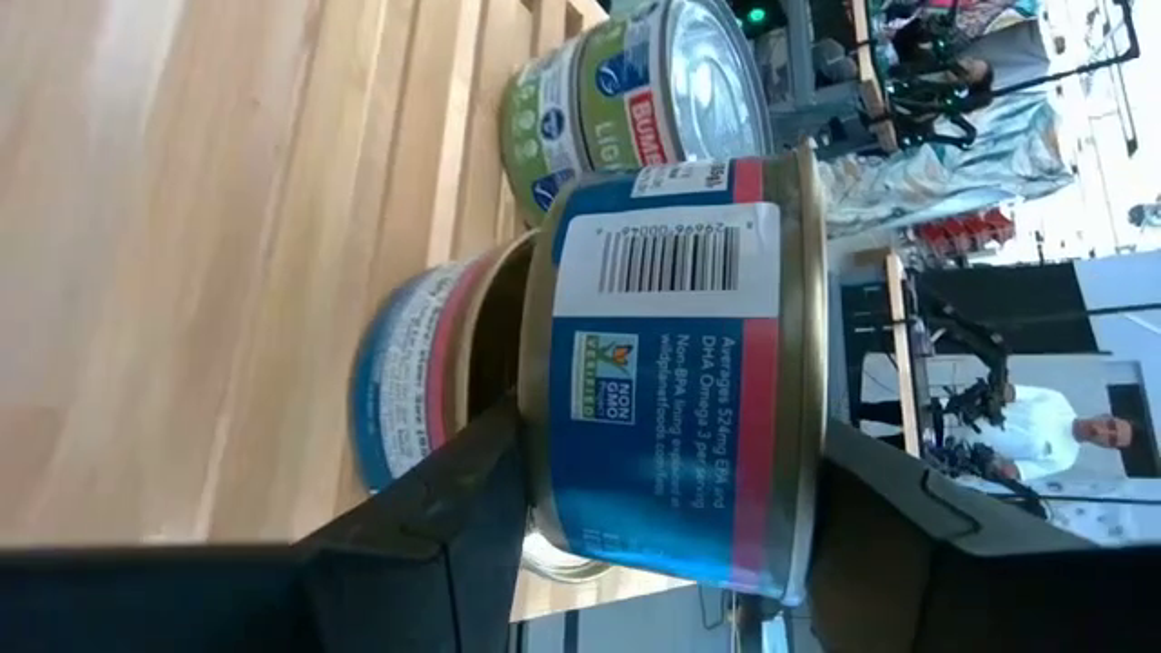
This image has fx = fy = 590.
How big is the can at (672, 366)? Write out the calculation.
Physical size ≈ 6.7 cm
Endpoints: (666, 572), (679, 164)
Apparent size = √((679 - 666)² + (572 - 164)²) = 408 px
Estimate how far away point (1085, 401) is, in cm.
264.0
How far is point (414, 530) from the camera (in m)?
0.061
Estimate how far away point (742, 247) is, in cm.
8.4
